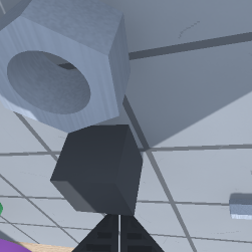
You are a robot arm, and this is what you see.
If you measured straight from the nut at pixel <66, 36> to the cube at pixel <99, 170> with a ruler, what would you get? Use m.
0.058 meters
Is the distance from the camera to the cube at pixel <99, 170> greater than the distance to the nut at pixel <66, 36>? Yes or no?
yes
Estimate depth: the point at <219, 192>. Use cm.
15.3 centimeters
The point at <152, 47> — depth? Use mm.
91 millimeters
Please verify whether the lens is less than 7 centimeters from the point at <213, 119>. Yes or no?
no
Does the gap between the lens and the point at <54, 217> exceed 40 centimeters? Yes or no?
no
